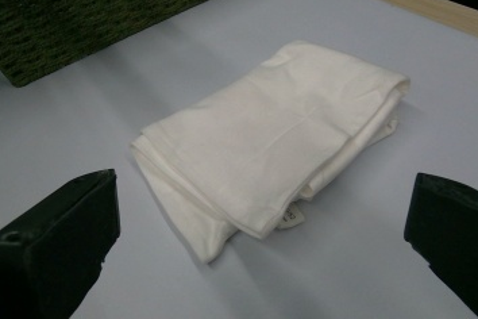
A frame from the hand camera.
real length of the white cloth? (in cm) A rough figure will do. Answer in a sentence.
It comes to about 21 centimeters.
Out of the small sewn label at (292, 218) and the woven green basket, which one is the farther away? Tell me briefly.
Probably the woven green basket.
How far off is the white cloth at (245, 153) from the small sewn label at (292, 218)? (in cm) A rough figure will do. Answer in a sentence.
I'd say 6 centimeters.
